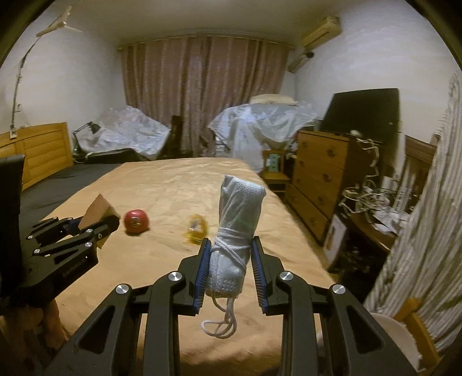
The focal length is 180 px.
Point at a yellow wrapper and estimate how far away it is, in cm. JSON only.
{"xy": [196, 228], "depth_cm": 45.2}
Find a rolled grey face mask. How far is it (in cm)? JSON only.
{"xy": [235, 231], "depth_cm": 11.2}
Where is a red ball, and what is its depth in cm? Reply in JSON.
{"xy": [136, 221], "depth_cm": 44.8}
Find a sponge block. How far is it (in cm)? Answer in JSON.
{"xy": [97, 213], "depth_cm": 15.2}
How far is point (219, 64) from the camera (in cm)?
218.1
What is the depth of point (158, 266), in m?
0.36
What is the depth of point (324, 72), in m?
1.58
